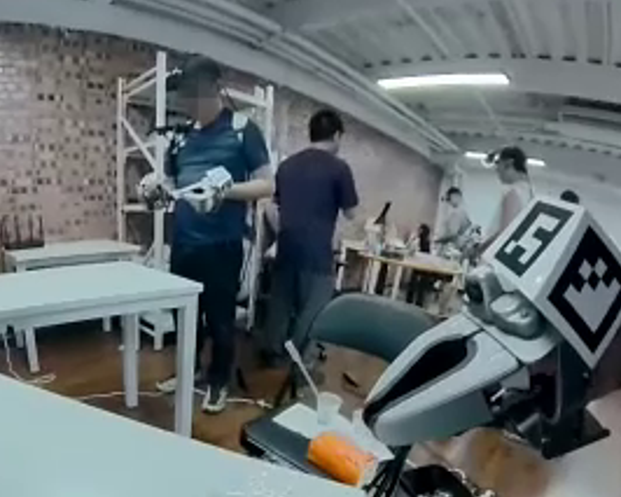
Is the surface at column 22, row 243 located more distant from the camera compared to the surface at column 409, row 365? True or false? true
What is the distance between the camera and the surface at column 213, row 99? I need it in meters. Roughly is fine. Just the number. 1.5
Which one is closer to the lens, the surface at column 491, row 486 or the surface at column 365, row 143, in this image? surface at column 491, row 486
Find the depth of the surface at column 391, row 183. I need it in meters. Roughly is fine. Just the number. 5.9
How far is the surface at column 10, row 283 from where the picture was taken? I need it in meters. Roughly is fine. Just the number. 0.9
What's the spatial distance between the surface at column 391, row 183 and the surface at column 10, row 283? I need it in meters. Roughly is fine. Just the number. 5.5
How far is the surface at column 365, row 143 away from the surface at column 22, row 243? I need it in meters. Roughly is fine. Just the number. 4.4
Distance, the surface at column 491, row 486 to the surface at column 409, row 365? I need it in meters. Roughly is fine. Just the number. 1.9
